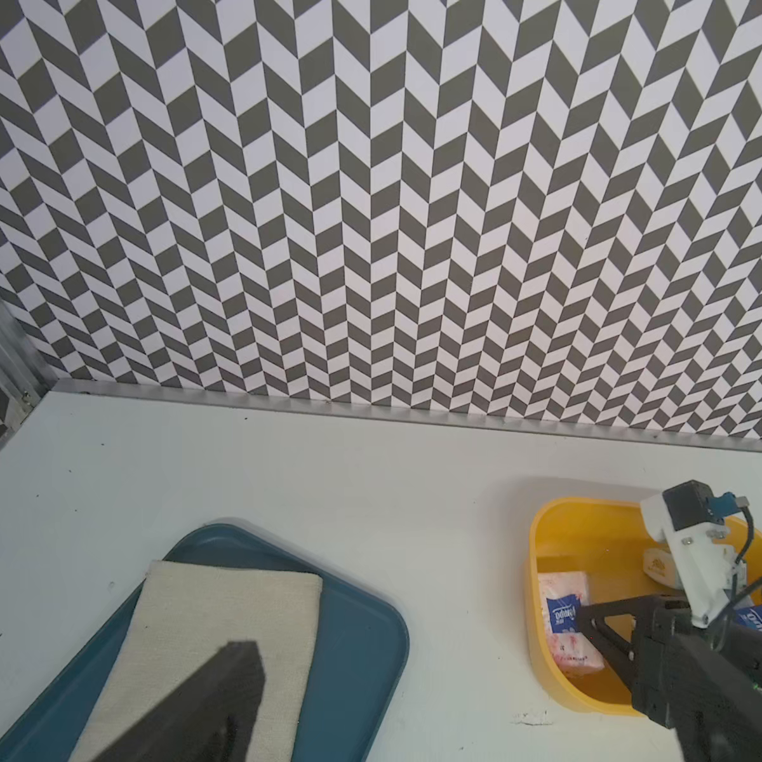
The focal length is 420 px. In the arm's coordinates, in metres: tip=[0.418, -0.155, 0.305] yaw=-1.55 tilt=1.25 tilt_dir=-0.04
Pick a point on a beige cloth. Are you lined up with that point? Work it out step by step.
Beige cloth: at (226, 606)
Spot straight below the gripper: below the image
Gap right in the image ≈ -0.128 m
Gap up in the image ≈ 0.101 m
Image right, in the arm's axes = (cos(yaw), sin(yaw)) = (cos(-1.55), sin(-1.55)) = (0.021, -1.000)
Image up, in the arm's axes = (-sin(yaw), cos(yaw)) = (1.000, 0.021)
Move = gap right × image right + gap up × image up = -0.128 × (0.021, -1.000) + 0.101 × (1.000, 0.021) = (0.098, 0.130) m
Goal = tip + move = (0.418, -0.155) + (0.098, 0.130) = (0.516, -0.025) m
Length of the move = √(0.098² + 0.130²) = 0.163 m
Lined up (within 0.02 m)? 0.163 ≥ 0.02, so no
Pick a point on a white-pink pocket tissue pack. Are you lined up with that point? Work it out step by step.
White-pink pocket tissue pack: at (563, 612)
Spot straight below the gripper: below the image
Gap right in the image ≈ 0.157 m
Gap up in the image ≈ 0.106 m
Image right, in the arm's axes = (cos(yaw), sin(yaw)) = (cos(-1.55), sin(-1.55)) = (0.021, -1.000)
Image up, in the arm's axes = (-sin(yaw), cos(yaw)) = (1.000, 0.021)
Move = gap right × image right + gap up × image up = 0.157 × (0.021, -1.000) + 0.106 × (1.000, 0.021) = (0.109, -0.155) m
Goal = tip + move = (0.418, -0.155) + (0.109, -0.155) = (0.527, -0.310) m
Length of the move = √(0.109² + (-0.155)²) = 0.189 m
Lined up (within 0.02 m)? 0.189 ≥ 0.02, so no
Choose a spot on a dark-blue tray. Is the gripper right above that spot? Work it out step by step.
Dark-blue tray: at (358, 634)
Spot straight below the gripper: below the image
Gap right in the image ≈ -0.018 m
Gap up in the image ≈ 0.090 m
Image right, in the arm's axes = (cos(yaw), sin(yaw)) = (cos(-1.55), sin(-1.55)) = (0.021, -1.000)
Image up, in the arm's axes = (-sin(yaw), cos(yaw)) = (1.000, 0.021)
Move = gap right × image right + gap up × image up = -0.018 × (0.021, -1.000) + 0.090 × (1.000, 0.021) = (0.090, 0.020) m
Goal = tip + move = (0.418, -0.155) + (0.090, 0.020) = (0.508, -0.135) m
Length of the move = √(0.090² + 0.020²) = 0.092 m
Lined up (within 0.02 m)? 0.092 ≥ 0.02, so no
